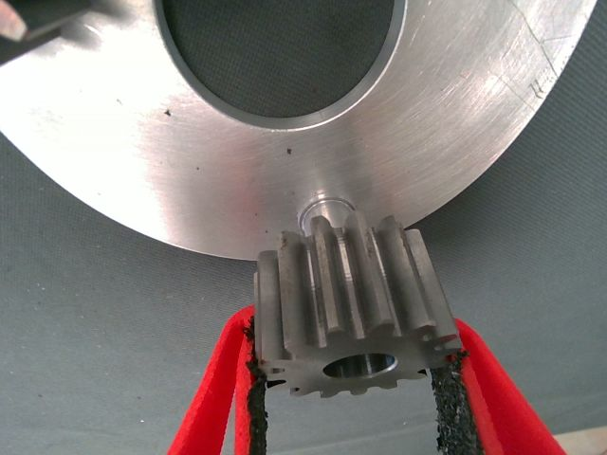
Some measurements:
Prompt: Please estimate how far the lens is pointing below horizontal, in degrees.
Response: around 52 degrees

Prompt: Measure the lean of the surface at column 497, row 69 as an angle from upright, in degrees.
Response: around 88 degrees

